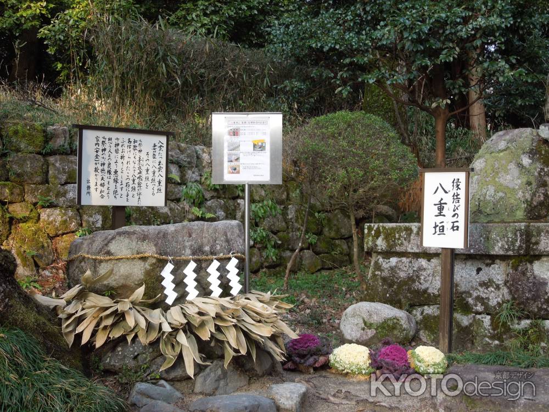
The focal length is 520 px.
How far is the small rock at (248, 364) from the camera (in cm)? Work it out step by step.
Edge pixels: (242, 370), (271, 357)
Physical size ≈ 24.3 cm
Size in the image = √((271 − 242)² + (370 − 357)²) = 32 px
Distance from the camera = focal length × physical size / size in the image = 520 × 24.3 / 32 = 394.9 cm
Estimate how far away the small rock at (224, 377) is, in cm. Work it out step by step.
Edge pixels: (194, 378), (248, 378)
Physical size ≈ 39.2 cm
Size in the image = 248 − 194 = 54 px
Distance from the camera = focal length × physical size / size in the image = 520 × 39.2 / 54 = 377.5 cm
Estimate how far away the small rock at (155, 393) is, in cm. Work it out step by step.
Edge pixels: (128, 401), (181, 394)
Physical size ≈ 36.0 cm
Size in the image = √((181 − 128)² + (401 − 394)²) = 53 px
Distance from the camera = focal length × physical size / size in the image = 520 × 36.0 / 53 = 353.2 cm
